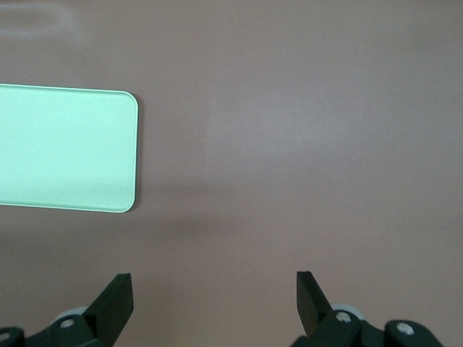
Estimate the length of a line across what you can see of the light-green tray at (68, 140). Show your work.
Actual size: about 26.4 cm
Opposite edges: (63, 207), (70, 88)
Apparent size = sqrt((70 - 63)^2 + (207 - 88)^2) = 119 px
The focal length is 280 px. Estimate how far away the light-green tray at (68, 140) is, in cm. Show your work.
Distance from the camera = focal length * actual size / apparent size = 280 * 26.4 / 119 = 62.1 cm
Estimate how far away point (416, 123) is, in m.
0.596
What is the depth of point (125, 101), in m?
0.604
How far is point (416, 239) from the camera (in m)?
0.617
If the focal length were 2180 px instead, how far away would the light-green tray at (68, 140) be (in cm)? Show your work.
Distance from the camera = focal length * actual size / apparent size = 2180 * 26.4 / 119 = 483.6 cm
